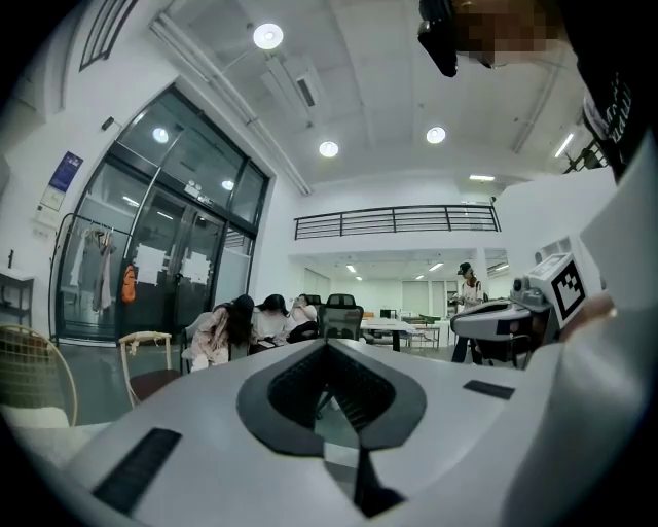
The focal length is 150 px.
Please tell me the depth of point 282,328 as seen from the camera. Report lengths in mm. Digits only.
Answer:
1614
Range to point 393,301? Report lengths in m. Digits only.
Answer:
6.340
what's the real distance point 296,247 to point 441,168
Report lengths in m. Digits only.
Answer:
5.139
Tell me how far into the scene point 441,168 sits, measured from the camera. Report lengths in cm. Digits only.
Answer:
366.6
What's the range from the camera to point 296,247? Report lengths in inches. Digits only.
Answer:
176.3
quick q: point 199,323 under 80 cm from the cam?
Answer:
no
